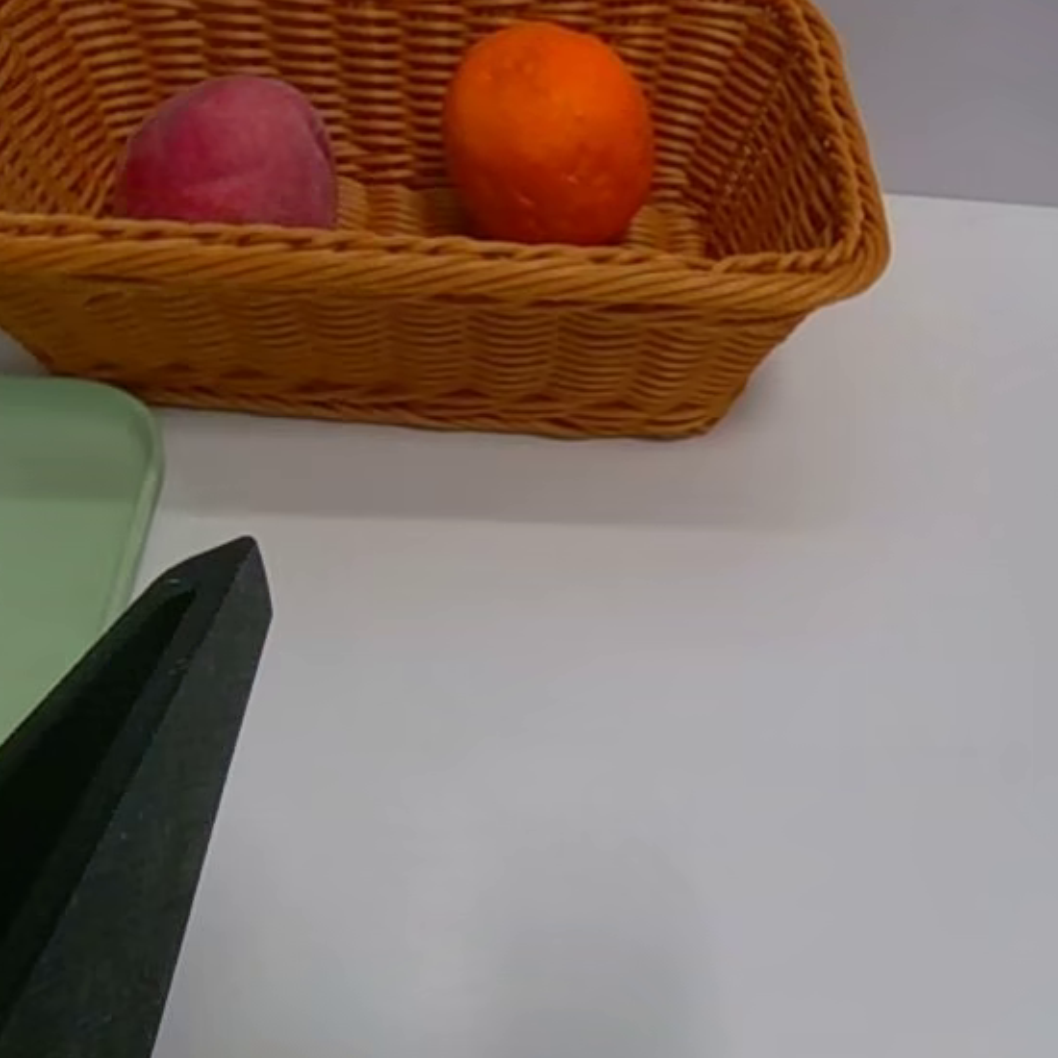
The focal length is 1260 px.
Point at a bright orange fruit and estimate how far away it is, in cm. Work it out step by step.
Position in the image: (547, 100)
Edge pixels: (445, 132), (653, 132)
Span in pixels = 653 − 445 = 208 px
Real span ≈ 6.9 cm
Distance from the camera = focal length × real span / span in pixels = 1260 × 6.9 / 208 = 41.8 cm
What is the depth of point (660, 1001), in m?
0.29
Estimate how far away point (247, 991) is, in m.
0.29
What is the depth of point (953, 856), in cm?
33.0
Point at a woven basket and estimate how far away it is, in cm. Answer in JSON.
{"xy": [383, 318], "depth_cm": 35.7}
